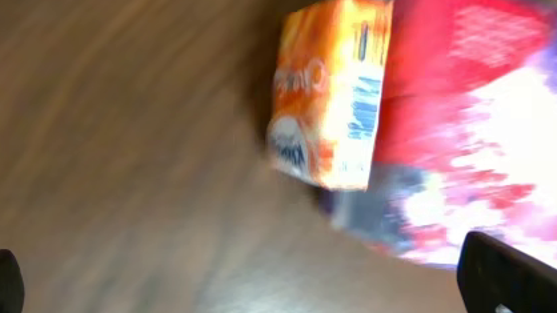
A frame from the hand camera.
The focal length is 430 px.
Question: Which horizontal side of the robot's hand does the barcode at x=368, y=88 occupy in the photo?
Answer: right

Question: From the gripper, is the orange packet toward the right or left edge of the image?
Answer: right

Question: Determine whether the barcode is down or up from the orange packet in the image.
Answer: down

